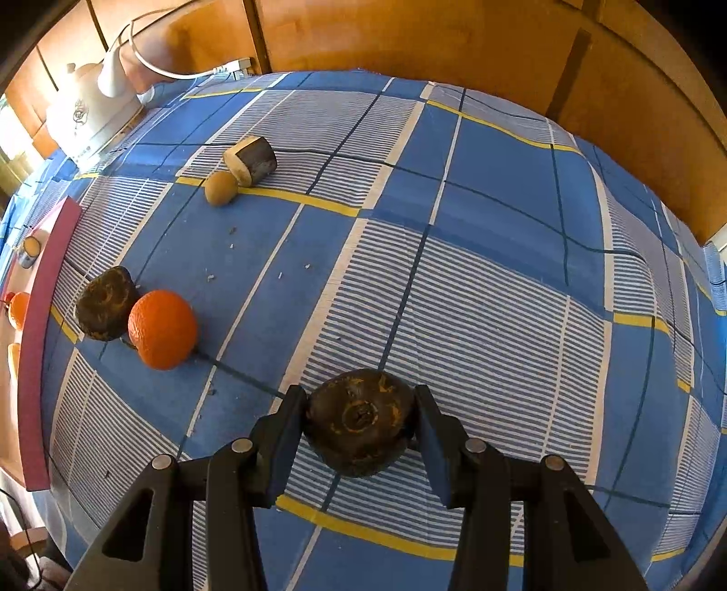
[request] Need depth of the point at x=485, y=353 from the camera. In cm, please.
[reply] 12.7 centimeters
[request] Point to a dark brown round fruit, then give the depth in cm.
[reply] x=362, y=422, 9.9 centimeters
[request] Tell me how far into the scene the point at x=233, y=324 sits, measured from the camera. In cm, please.
[reply] 13.6 centimeters
